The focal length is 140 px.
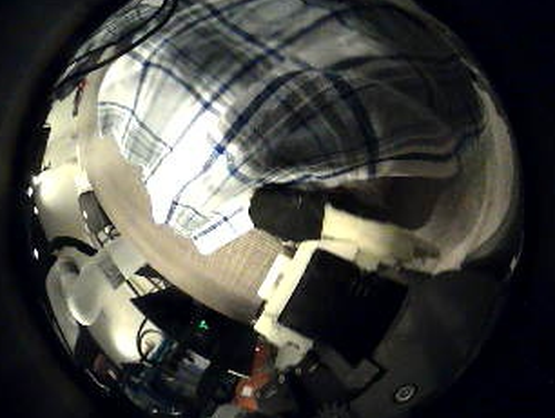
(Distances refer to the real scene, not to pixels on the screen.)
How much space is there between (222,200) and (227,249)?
1.22 inches

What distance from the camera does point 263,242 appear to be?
0.213 ft

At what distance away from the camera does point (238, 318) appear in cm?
12.4

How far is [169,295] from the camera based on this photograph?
1.089ft

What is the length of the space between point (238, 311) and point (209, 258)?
2.91 inches

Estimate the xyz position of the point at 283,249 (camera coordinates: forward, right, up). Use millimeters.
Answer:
(64, 3, -20)

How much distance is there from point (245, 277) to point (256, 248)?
0.095 ft

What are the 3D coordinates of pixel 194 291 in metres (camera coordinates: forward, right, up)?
(0.119, -0.088, -0.090)

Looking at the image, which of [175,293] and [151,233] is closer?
[151,233]

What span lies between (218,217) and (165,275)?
150 millimetres

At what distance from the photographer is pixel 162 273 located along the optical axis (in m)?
0.131

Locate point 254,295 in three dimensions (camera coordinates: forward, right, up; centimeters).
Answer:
(8.9, -1.6, -6.3)

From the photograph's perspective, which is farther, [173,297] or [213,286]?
[173,297]

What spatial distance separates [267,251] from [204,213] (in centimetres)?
3.8

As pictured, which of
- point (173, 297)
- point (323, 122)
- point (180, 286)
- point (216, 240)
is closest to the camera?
point (323, 122)

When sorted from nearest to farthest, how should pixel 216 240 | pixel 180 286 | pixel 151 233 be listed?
pixel 216 240, pixel 151 233, pixel 180 286

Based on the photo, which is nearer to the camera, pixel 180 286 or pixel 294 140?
pixel 294 140

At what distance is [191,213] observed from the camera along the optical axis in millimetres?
67

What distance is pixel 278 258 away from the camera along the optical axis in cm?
6.8

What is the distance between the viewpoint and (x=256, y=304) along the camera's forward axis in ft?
0.313

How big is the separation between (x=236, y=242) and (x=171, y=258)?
0.088 metres

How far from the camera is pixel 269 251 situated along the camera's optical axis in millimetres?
67

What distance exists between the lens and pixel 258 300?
0.092 metres
